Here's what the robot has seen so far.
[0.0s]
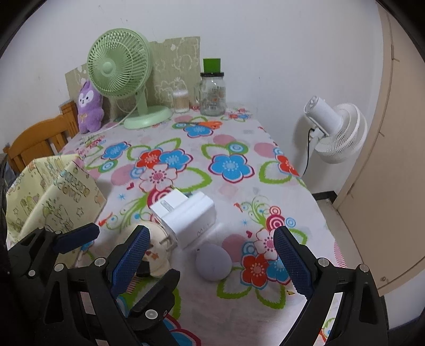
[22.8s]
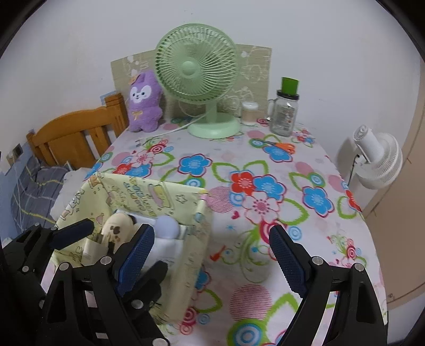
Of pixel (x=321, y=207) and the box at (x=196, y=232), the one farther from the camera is pixel (x=321, y=207).
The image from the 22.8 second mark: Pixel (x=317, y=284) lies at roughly 2.0 in from the camera.
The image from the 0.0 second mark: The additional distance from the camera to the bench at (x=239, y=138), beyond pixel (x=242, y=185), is 4.5 in.
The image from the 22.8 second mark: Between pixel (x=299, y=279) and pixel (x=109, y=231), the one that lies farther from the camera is pixel (x=109, y=231).
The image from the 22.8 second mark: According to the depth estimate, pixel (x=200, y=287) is 7.5 in from the camera.
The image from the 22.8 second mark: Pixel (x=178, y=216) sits 8.9 in from the camera.
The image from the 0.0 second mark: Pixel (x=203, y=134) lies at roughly 15.5 in from the camera.
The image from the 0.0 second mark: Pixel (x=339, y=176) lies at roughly 37.1 in from the camera.
